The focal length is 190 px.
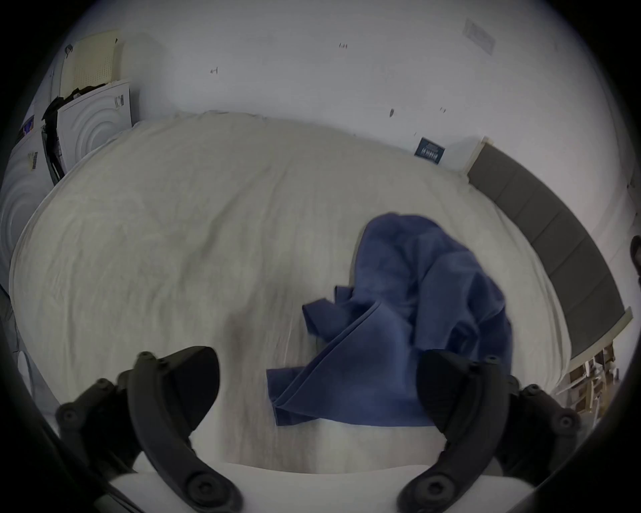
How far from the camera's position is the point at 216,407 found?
0.11m

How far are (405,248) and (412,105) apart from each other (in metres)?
0.97

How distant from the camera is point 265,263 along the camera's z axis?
0.21 meters

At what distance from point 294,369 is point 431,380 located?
0.378 ft

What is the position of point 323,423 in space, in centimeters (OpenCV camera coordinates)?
(0.2, 14.1, 12.1)

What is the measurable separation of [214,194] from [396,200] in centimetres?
34.7

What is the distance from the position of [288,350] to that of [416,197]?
0.44 metres

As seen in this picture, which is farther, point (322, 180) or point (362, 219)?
point (322, 180)

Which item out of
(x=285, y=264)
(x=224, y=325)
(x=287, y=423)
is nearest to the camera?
(x=287, y=423)

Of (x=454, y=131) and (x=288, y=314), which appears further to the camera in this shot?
(x=454, y=131)

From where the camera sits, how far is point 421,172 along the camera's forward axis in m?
0.59

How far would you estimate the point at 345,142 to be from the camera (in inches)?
22.87

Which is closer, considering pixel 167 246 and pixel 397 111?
pixel 167 246

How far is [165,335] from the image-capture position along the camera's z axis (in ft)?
0.42

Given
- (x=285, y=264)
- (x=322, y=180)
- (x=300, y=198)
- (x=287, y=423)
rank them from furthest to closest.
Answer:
1. (x=322, y=180)
2. (x=300, y=198)
3. (x=285, y=264)
4. (x=287, y=423)

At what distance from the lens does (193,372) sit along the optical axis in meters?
0.06

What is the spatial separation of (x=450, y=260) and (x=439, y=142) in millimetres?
1050

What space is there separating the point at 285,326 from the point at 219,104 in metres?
1.23

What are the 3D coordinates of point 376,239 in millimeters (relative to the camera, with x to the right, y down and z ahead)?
(80, -26, 266)

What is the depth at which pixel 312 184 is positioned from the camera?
0.33 metres

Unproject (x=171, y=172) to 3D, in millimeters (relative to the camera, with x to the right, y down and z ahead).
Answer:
(-291, -165, 271)

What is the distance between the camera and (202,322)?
0.15 meters

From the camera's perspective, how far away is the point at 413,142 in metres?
0.86
